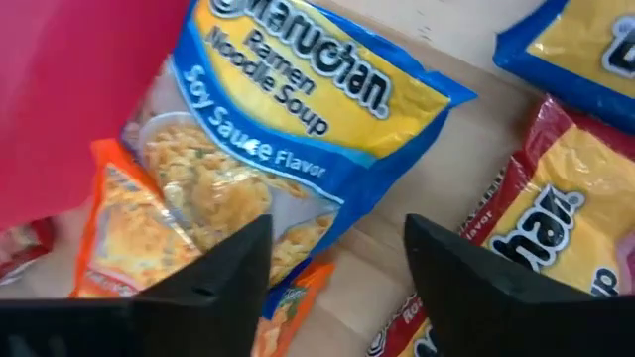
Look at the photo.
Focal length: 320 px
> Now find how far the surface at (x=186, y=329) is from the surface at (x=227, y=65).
11.4 centimeters.
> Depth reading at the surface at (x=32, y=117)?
14.9 centimeters.
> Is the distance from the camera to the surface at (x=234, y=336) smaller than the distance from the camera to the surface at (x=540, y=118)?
Yes.
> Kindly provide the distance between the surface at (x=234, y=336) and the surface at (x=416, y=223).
5.9 centimeters.
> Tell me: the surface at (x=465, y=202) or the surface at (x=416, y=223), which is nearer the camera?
The surface at (x=416, y=223).
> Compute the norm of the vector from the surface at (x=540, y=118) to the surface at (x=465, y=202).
4.3 centimeters.
